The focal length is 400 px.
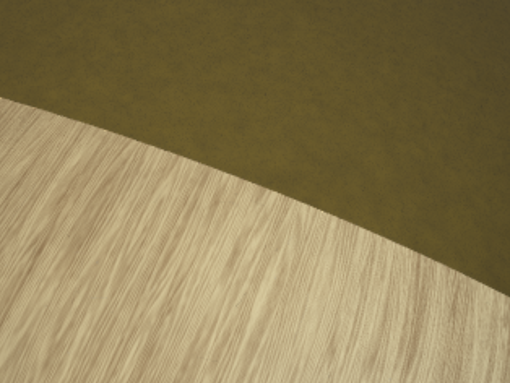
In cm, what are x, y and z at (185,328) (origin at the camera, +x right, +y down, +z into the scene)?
(-5.6, 11.4, 31.2)

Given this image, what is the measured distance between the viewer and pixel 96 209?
0.35 m

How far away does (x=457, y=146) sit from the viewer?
1.46 meters

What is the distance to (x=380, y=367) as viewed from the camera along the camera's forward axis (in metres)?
0.33

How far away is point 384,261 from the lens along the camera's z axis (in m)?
0.39

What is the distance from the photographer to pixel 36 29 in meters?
1.39

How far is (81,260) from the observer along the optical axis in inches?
12.74

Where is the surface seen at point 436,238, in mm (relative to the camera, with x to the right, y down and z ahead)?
(592, 133, 1192)

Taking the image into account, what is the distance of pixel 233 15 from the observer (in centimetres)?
161.8

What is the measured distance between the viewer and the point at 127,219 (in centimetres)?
35.4

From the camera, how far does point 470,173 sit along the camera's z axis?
139.5 cm

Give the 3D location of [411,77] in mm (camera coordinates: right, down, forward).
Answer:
(708, -513, 1636)
